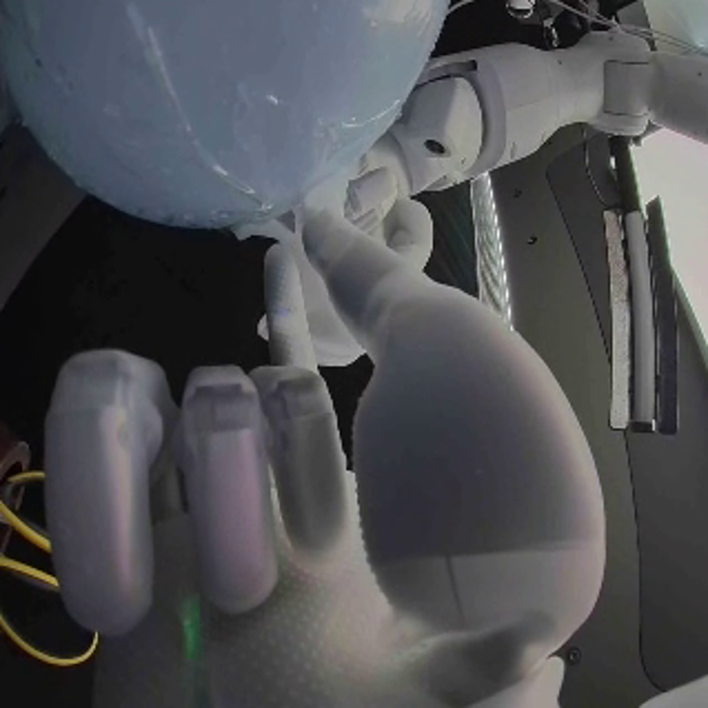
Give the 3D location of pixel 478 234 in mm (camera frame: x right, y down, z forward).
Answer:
(988, -755, 2185)

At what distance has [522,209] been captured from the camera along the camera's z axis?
6.390ft

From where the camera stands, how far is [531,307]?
1.65 m

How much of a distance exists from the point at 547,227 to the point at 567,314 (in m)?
0.60

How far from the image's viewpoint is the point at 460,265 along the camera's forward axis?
1809 millimetres

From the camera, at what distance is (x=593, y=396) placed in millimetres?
1206

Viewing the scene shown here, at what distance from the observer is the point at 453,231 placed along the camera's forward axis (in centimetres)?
184.9

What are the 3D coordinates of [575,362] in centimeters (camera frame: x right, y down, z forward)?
(117.2, 4.8, 133.4)

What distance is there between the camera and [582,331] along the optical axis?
135.3 cm

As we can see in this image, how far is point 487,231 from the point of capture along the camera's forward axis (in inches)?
83.89

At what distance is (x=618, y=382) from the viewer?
0.43 metres

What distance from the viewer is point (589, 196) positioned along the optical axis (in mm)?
1552

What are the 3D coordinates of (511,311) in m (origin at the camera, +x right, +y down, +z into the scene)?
(0.997, -0.207, 1.740)
